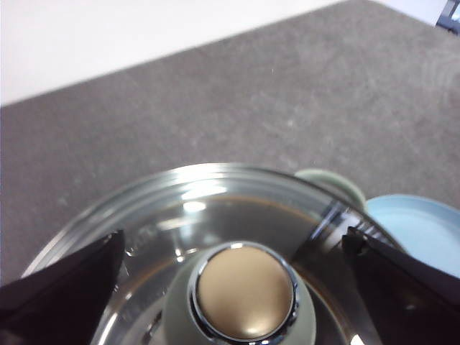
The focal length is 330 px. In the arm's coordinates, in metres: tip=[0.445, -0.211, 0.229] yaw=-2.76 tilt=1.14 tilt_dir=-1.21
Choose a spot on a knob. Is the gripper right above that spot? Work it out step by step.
Knob: pixel (244, 291)
Where the gripper would land: (233, 264)
Offset right in the picture ≈ 0.004 m
Offset up in the picture ≈ -0.012 m
Picture right, in the arm's axes = (cos(yaw), sin(yaw)) = (cos(-2.76), sin(-2.76)) = (-0.928, -0.372)
Picture up, in the arm's axes = (-sin(yaw), cos(yaw)) = (0.372, -0.928)
Move = offset right * picture right + offset up * picture up = 0.004 * (-0.928, -0.372) + (-0.012) * (0.372, -0.928) = (-0.008, 0.010) m
Target = tip + move = (0.445, -0.211) + (-0.008, 0.010) = (0.437, -0.201) m
Distance to move = sqrt((-0.008)^2 + 0.010^2) = 0.013 m
Lined up (within 0.02 m)? 0.013 < 0.02, so yes
